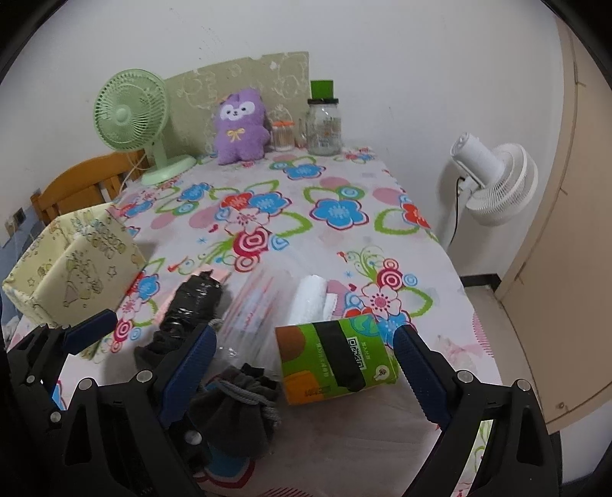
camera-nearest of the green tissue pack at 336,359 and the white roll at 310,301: The green tissue pack
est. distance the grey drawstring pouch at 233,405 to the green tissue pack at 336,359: 0.069 m
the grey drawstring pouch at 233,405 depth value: 0.114 m
